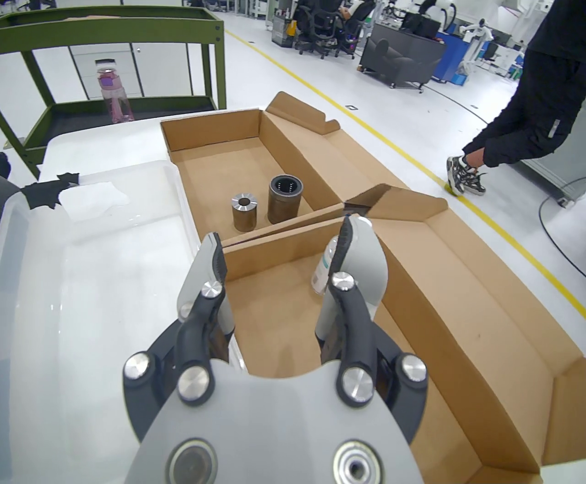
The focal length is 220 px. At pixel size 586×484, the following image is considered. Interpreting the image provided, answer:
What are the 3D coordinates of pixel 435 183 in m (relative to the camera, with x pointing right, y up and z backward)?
(1.156, 0.378, -1.631)

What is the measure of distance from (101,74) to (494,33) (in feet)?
26.31

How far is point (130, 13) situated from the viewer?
0.71 meters

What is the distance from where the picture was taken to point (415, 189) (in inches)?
60.46

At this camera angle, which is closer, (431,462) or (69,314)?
(431,462)

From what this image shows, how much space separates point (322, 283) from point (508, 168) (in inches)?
113.76

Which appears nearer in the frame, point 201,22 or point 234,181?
point 234,181

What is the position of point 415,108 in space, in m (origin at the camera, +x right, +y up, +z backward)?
(1.641, 1.570, -2.656)

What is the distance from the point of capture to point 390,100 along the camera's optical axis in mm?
2705

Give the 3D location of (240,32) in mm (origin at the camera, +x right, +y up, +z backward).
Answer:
(-844, 3800, -3963)

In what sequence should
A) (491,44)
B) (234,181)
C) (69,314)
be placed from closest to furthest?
(69,314) < (234,181) < (491,44)

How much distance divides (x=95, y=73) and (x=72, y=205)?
1.86 m

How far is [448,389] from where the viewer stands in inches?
9.29

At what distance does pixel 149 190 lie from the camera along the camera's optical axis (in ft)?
1.04

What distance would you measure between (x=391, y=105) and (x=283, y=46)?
238.5cm

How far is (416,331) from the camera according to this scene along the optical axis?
0.875 ft

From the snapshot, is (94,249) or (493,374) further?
(94,249)

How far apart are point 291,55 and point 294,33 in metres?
0.55

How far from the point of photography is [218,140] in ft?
1.62

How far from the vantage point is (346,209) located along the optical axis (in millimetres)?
333

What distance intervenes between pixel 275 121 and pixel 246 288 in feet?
1.18

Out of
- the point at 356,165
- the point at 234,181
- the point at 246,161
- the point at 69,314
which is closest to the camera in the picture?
the point at 69,314

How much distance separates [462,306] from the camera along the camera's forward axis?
274 mm
